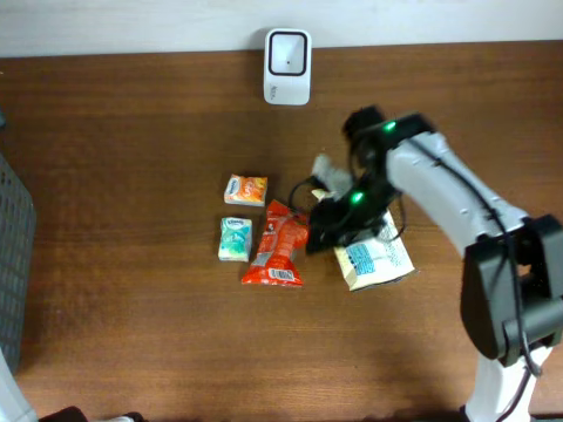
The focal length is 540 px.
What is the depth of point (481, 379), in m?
0.620
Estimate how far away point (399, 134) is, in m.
0.636
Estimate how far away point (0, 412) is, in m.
0.379
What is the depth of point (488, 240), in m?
0.488
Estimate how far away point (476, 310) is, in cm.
51.4
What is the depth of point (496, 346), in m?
0.501
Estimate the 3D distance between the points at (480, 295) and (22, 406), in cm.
39.6
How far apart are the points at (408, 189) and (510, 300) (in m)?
0.184
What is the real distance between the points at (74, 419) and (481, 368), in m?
0.431
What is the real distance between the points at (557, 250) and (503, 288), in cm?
6.2
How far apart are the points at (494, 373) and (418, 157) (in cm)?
24.8
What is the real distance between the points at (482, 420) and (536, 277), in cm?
23.2
